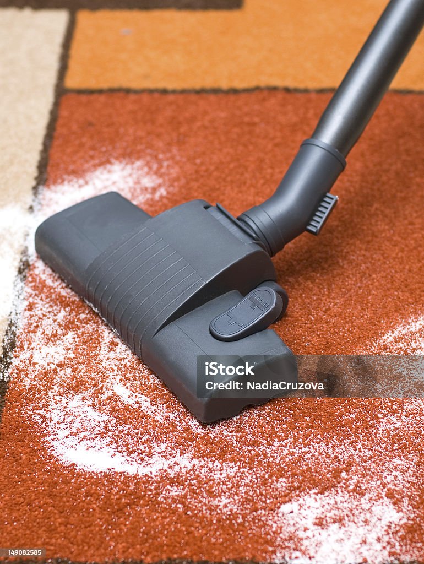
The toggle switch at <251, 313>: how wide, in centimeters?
Just about 3.0cm.

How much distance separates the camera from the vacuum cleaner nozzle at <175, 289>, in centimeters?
85.1cm, roughly.

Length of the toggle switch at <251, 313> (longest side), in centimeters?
Somewhere around 7.0cm.

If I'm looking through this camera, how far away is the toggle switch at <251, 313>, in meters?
Around 0.844m.

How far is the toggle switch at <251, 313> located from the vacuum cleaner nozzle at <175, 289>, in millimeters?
Just about 66mm.

